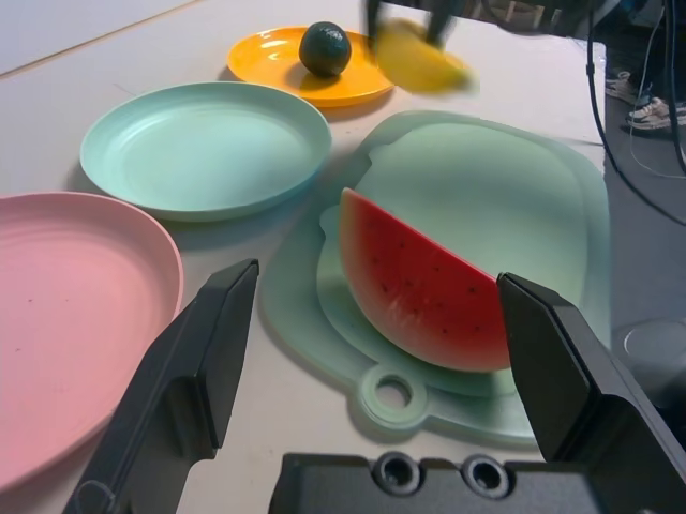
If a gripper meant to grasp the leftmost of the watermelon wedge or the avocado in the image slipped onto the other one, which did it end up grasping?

the watermelon wedge

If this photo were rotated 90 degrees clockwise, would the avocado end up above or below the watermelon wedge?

above

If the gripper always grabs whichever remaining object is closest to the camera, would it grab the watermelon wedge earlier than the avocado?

yes

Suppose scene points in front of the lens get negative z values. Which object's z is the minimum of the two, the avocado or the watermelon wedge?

the avocado

